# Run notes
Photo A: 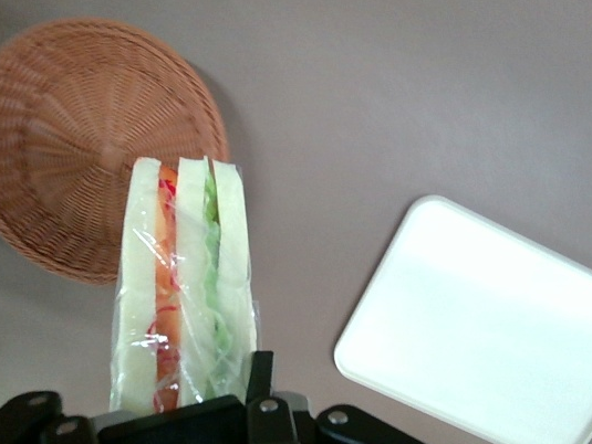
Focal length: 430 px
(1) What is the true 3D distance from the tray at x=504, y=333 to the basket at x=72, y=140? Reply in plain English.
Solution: ~59.9 centimeters
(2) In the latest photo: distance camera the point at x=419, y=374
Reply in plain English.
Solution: Depth: 57.2 centimeters.
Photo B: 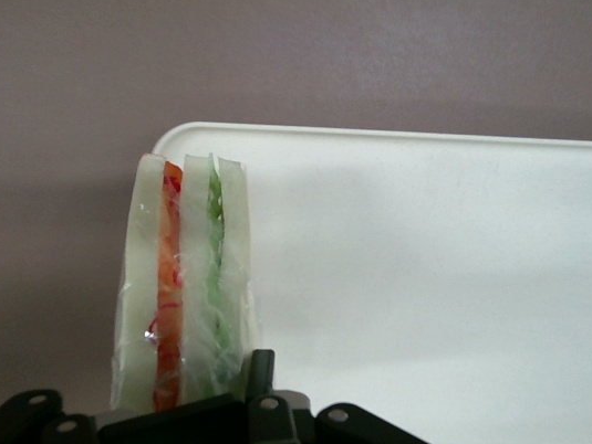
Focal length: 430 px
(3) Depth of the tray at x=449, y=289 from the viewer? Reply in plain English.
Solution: The camera is 31.0 centimeters from the tray at x=449, y=289.
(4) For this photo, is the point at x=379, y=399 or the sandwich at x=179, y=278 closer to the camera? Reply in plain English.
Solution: The sandwich at x=179, y=278.
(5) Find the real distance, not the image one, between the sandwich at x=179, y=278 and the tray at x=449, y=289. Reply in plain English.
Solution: Around 22.0 centimeters, point to point.
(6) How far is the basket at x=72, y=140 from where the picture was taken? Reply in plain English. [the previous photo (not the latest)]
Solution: Around 52.3 centimeters.
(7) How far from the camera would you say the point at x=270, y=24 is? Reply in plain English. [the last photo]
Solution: Depth: 27.2 centimeters.
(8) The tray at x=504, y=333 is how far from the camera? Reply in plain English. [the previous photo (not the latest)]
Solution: Depth: 55.7 centimeters.
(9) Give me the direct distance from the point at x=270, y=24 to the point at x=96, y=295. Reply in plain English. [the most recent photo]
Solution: Roughly 22.3 centimeters in a straight line.
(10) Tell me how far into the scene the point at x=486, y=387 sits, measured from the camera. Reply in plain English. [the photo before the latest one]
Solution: 57.3 centimeters or so.
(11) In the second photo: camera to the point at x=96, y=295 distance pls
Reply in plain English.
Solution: I'd estimate 31.2 centimeters.
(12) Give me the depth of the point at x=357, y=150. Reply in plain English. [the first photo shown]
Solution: It's roughly 52.4 centimeters from the lens.
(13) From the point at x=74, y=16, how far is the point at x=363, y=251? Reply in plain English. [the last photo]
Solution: Best guess: 24.0 centimeters.
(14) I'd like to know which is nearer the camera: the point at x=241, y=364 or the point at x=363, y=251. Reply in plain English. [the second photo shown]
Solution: That would be the point at x=241, y=364.
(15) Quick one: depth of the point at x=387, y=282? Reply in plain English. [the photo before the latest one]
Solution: It's 54.9 centimeters away.
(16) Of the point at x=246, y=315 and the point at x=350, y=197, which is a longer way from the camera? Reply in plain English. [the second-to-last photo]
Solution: I think the point at x=350, y=197.
